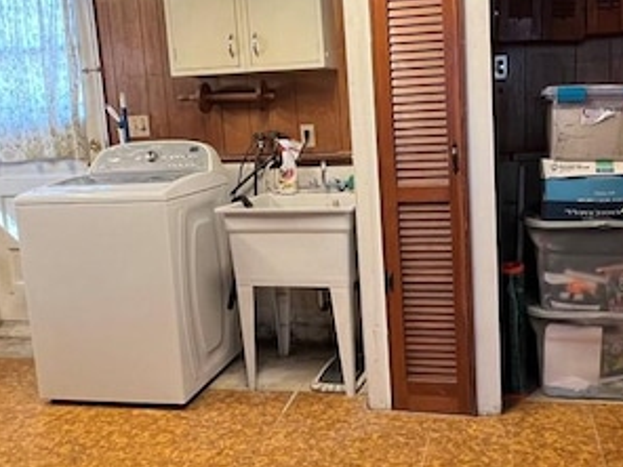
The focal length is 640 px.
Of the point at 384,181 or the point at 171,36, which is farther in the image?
the point at 171,36

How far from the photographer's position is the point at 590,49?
2.95 meters

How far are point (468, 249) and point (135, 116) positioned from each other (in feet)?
7.22

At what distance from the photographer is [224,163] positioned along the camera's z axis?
366 cm

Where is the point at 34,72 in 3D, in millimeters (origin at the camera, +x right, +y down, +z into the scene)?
(-1578, -942, 3901)

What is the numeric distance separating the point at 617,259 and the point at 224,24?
2195 millimetres

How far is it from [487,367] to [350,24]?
1507 mm

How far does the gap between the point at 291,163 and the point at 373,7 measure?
3.51 feet

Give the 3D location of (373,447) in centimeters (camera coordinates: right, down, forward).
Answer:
(25, 83, 250)

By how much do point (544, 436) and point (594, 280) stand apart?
0.67 metres

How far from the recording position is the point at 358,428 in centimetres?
266

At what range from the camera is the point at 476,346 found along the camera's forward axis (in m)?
2.61

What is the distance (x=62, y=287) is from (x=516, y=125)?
7.53ft

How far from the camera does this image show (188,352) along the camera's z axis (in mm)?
3004

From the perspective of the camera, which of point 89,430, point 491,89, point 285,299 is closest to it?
point 491,89

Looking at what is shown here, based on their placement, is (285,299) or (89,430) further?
(285,299)

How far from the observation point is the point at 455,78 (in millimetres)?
2391

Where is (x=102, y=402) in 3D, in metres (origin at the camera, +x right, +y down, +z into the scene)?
(-0.95, 0.78, 3.14)

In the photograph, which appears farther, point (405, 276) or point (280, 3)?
point (280, 3)

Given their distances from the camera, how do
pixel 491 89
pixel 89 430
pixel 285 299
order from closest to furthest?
1. pixel 491 89
2. pixel 89 430
3. pixel 285 299

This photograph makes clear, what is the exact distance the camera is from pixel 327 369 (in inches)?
128

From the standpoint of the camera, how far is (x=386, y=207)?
102 inches

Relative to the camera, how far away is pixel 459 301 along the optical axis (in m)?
2.58
